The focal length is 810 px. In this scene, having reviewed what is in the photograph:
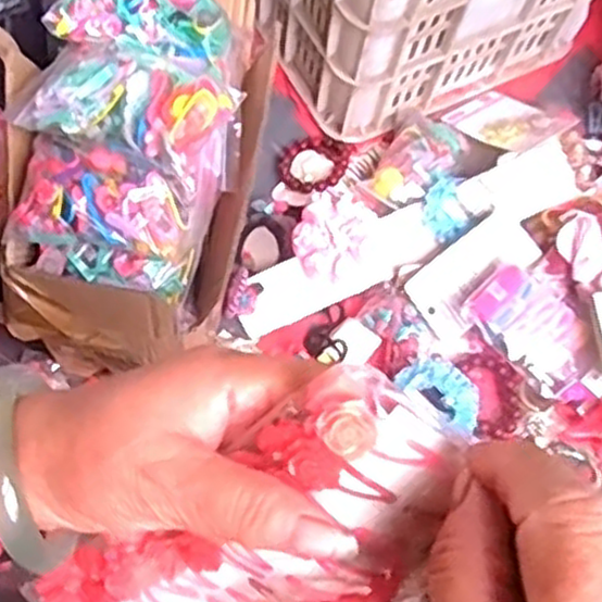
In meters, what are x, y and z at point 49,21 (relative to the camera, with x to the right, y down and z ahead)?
(-0.194, -0.213, 0.613)

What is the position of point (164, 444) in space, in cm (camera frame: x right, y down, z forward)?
(-4.2, 4.4, 24.4)

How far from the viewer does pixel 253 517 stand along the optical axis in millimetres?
237

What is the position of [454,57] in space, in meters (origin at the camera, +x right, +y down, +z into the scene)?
(0.166, -0.270, 0.956)

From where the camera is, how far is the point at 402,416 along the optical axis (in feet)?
0.81

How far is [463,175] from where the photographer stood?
3.094 feet

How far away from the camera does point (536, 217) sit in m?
0.92

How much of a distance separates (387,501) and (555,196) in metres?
0.73

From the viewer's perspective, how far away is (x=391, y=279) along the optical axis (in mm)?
897

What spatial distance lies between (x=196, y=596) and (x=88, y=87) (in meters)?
0.40

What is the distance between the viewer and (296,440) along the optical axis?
0.25m

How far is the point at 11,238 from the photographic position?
0.60 metres

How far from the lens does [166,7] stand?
25.28 inches

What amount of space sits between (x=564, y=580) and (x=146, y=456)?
12.0 cm

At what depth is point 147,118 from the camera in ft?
1.90

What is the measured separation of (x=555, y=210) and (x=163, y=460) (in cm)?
75.3
